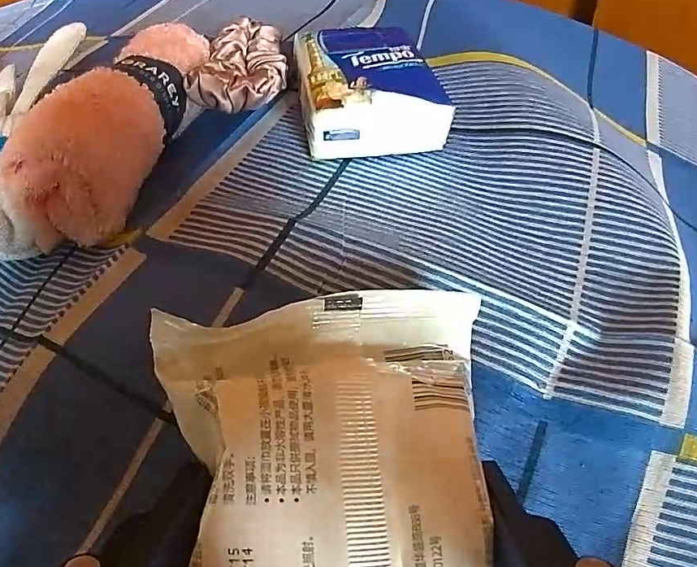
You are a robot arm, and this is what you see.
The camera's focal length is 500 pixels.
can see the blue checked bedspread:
1
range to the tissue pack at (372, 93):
17.0 cm
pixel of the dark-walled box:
Not visible
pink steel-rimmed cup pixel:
No pink steel-rimmed cup in this image
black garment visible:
0
